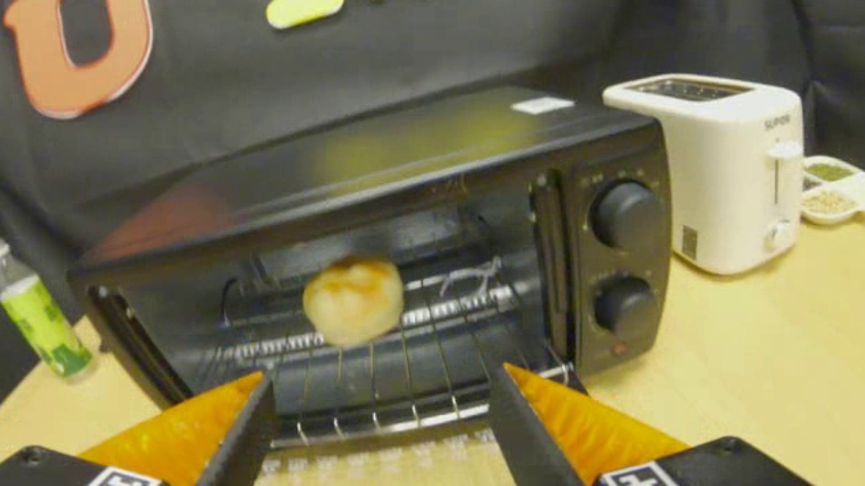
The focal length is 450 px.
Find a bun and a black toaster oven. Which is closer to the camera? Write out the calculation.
Bun: pixel (354, 296), depth: about 25.9 cm
Black toaster oven: pixel (494, 187), depth: about 19.1 cm
Compare the depths: 19.1 < 25.9
Closer to the camera: black toaster oven
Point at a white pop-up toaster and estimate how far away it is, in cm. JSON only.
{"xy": [730, 119], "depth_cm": 24.4}
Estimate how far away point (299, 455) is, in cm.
26.0
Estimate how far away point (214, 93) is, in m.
0.58
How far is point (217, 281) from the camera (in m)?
0.35
